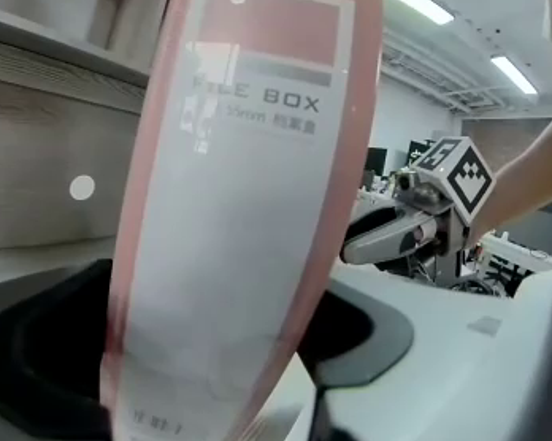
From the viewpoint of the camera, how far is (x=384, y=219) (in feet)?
1.065

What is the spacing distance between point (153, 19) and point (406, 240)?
0.404 meters

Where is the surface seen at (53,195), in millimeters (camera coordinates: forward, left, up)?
(290, 366, 18)

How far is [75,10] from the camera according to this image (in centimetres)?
18.0

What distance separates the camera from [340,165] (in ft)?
0.256

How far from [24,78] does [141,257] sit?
0.355m

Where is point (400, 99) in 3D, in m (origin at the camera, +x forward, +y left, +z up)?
(4.087, -2.422, 2.038)

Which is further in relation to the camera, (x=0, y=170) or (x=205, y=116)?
(x=0, y=170)

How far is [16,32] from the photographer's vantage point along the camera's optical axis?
0.094m

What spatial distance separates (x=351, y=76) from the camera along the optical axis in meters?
0.071

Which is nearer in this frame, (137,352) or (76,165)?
(137,352)

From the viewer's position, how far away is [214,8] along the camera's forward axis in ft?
0.182

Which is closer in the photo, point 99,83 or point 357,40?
point 357,40

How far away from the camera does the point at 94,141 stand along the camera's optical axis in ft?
1.051

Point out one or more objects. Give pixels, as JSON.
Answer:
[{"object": "box", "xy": [240, 211]}]

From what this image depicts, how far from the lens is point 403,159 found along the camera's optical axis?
4443mm

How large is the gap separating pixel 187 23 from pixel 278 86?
3.7 centimetres

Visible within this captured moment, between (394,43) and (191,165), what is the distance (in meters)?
3.783
